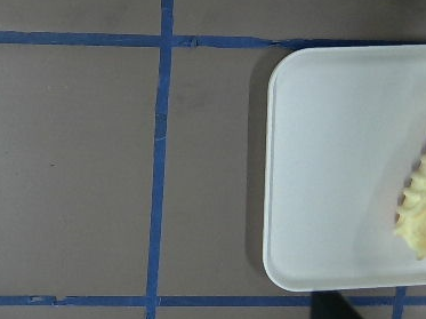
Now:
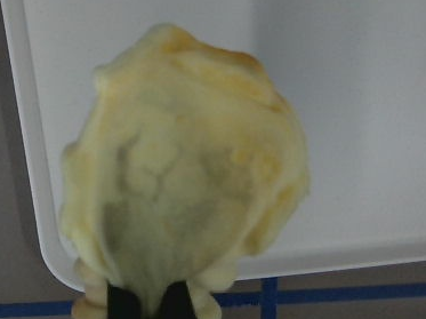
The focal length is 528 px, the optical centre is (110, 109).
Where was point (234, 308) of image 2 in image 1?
[375, 306]
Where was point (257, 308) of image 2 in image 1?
[390, 307]
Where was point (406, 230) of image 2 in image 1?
out of view
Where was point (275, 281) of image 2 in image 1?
[405, 289]
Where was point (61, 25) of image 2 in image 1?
[297, 113]
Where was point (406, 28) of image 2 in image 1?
out of view
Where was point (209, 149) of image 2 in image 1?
out of view
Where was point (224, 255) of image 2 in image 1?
out of view
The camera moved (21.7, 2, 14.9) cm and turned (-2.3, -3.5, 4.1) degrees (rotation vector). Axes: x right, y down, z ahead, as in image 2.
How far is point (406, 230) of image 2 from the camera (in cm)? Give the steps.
In image 1: out of view, so can't triangulate
Depth by eye: about 32.7 cm
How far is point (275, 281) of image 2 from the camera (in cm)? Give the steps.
In image 1: (405, 289)
Lens distortion: small
With the camera's turn undone = (405, 289) rotated by (2.3, 3.5, -4.1) degrees = (457, 249)
Shift in x = 457 - 275 = 182 px
Pixels from centre = 457 - 110 = 347 px
Depth = (focal length * move right - pixels from centre * move ahead) / shift = (528 * 21.7 - 347 * 14.9) / 182 = (11457.6 - 5170.3) / 182 = 6287.3 / 182 = 34.5 cm
